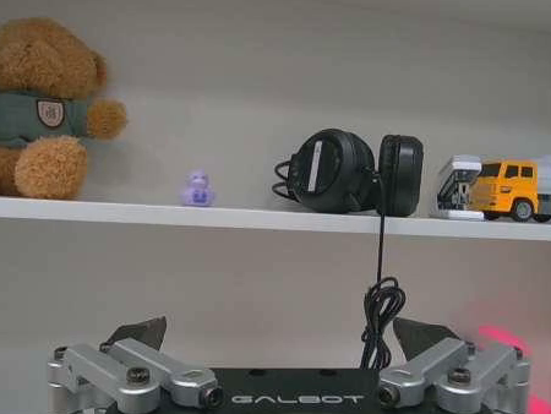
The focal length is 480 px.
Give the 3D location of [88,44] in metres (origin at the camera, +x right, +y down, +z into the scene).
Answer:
(-0.267, -0.232, 0.676)

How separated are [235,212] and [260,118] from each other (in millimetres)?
287

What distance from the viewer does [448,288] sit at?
2.639 ft

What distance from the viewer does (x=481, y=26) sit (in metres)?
0.81

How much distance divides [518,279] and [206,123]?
1.939 feet

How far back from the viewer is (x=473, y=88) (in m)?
0.81

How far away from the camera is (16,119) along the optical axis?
56.6 centimetres

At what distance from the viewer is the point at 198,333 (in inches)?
28.18

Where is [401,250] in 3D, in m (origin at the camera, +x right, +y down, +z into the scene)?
(0.203, 0.071, 0.784)

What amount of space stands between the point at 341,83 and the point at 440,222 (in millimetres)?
321

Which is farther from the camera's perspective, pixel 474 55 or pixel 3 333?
pixel 474 55

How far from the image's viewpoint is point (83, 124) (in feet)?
1.96

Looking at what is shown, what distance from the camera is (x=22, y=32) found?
1.857ft

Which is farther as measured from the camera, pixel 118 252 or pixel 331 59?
pixel 331 59

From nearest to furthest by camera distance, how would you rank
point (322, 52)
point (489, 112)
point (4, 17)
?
point (4, 17) < point (322, 52) < point (489, 112)

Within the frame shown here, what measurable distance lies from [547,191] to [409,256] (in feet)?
0.72

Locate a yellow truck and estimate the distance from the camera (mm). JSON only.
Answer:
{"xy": [527, 189], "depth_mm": 681}

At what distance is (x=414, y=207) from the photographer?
56.9 centimetres
